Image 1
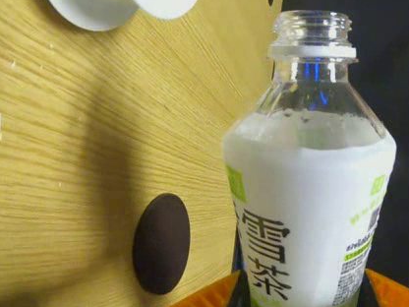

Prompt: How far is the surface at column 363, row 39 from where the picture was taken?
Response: 53 cm.

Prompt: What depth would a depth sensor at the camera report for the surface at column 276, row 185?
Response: 8 cm.

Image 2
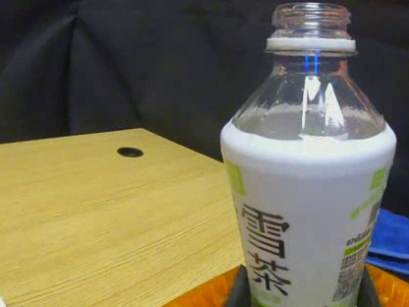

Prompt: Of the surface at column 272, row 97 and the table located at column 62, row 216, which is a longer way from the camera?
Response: The table located at column 62, row 216.

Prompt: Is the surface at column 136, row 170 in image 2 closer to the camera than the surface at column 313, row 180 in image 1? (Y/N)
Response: N.

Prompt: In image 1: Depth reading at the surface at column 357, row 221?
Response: 8 cm.

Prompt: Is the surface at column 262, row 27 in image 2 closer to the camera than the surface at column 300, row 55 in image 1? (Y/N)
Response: N.

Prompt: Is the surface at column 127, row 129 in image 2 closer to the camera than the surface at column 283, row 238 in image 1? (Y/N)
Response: N.

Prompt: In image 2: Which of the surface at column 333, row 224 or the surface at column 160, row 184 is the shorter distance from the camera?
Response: The surface at column 333, row 224.

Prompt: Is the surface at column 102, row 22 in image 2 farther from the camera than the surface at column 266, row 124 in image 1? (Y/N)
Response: Y.

